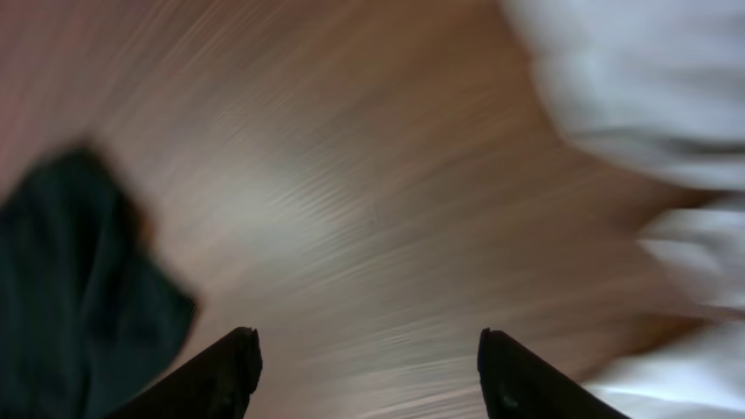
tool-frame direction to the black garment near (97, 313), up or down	down
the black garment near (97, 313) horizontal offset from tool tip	250 mm to the left
